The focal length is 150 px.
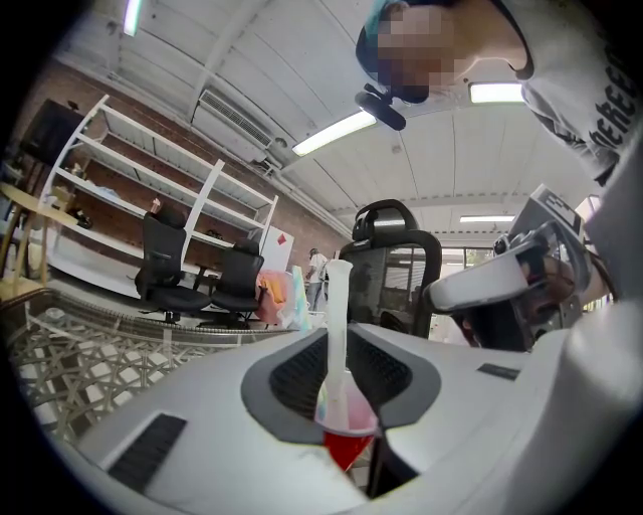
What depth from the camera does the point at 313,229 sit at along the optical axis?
3.704m

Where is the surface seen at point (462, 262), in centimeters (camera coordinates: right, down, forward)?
(347.4, 17.9, 319.5)

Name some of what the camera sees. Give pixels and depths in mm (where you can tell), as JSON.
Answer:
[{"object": "cup", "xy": [347, 407]}, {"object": "straw", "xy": [338, 322], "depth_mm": 104}]

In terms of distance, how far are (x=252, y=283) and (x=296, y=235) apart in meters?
1.913

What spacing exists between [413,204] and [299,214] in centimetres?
249.3

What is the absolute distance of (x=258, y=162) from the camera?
213.2 centimetres

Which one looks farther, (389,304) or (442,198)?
(442,198)

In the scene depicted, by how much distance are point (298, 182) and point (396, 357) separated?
132.69 inches

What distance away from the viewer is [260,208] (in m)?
2.039

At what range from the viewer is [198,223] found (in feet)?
4.955

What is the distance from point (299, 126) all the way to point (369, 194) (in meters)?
1.928

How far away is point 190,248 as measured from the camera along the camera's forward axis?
144.9cm

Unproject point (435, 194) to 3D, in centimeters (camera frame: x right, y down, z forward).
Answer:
(215.8, -123.0, 259.0)

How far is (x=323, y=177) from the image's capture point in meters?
2.746

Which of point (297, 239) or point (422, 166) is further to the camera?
point (297, 239)

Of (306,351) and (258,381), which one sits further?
(306,351)

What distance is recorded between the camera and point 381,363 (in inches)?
2.69

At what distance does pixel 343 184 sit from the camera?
287.0 centimetres
